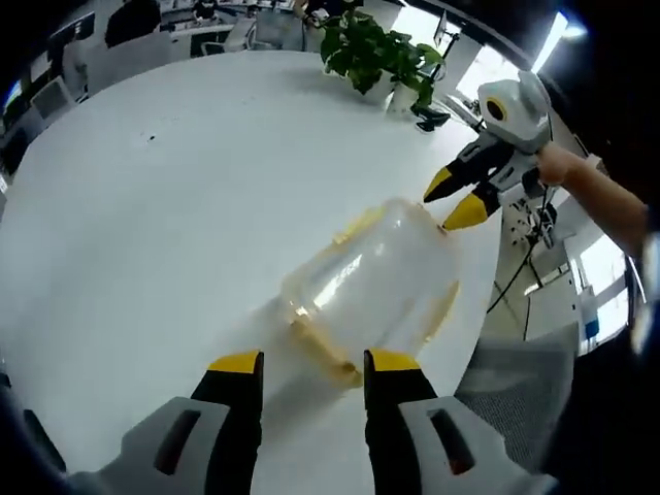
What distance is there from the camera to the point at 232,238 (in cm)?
21.5

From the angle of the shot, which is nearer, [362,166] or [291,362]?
[291,362]

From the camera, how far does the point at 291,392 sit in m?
0.16

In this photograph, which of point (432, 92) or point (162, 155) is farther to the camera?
point (432, 92)

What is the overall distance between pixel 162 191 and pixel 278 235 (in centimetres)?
16.4

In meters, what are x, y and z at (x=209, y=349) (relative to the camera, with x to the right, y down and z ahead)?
(-0.100, 0.087, 0.159)

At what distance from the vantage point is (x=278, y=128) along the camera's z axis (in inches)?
13.09

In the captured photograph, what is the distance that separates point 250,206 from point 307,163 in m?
0.12

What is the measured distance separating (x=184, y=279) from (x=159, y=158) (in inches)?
7.90

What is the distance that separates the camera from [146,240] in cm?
18.0

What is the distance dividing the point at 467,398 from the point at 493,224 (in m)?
0.44

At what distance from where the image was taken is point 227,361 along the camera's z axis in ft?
0.29

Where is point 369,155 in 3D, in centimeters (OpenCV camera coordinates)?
(8.4, -17.3, 37.1)

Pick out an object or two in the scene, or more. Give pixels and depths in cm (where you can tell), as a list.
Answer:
- clear plastic container (376, 289)
- white round table (175, 206): 20.9 cm
- green plant (376, 52)

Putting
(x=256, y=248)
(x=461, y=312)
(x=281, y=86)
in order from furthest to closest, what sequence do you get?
(x=281, y=86) → (x=461, y=312) → (x=256, y=248)

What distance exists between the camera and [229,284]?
19.3 cm

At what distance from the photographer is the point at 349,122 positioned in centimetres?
41.6

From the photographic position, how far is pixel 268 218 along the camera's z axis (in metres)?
0.24
